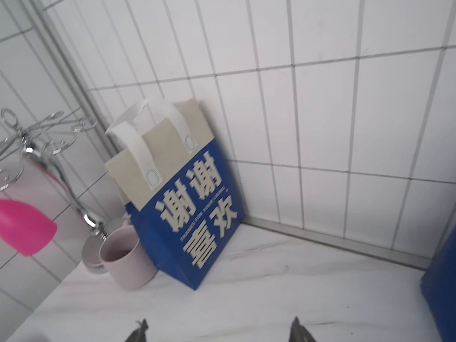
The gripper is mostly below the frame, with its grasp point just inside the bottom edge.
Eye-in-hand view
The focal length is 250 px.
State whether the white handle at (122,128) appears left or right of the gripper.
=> left
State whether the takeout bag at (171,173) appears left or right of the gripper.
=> left
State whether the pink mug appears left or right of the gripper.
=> left
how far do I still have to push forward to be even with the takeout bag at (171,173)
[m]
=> roughly 0.317 m
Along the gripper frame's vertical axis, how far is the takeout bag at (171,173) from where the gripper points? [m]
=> down: 0.059 m
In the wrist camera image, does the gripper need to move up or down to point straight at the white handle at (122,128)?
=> up
